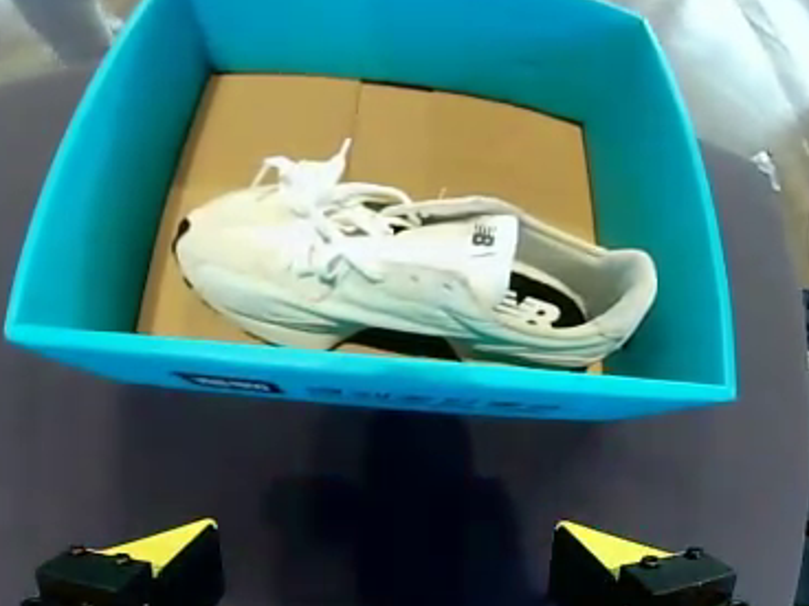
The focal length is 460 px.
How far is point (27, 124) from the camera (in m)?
0.33
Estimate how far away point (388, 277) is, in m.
0.22
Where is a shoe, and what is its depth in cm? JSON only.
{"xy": [306, 260], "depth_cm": 23.6}
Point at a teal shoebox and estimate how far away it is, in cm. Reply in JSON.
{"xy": [341, 14], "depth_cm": 28.6}
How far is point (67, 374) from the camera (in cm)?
29.7
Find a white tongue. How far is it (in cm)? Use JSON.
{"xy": [473, 249], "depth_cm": 21.7}
